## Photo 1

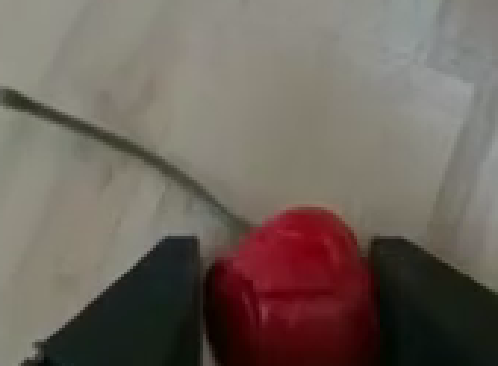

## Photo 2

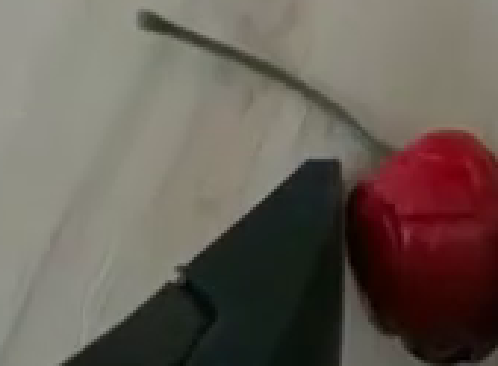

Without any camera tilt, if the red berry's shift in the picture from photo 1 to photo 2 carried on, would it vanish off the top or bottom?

top

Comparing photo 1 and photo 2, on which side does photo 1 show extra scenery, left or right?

right

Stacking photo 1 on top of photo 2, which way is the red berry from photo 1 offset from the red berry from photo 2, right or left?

left

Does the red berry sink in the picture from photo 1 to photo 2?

no

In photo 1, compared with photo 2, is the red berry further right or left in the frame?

left

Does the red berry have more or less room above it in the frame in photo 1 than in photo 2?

more

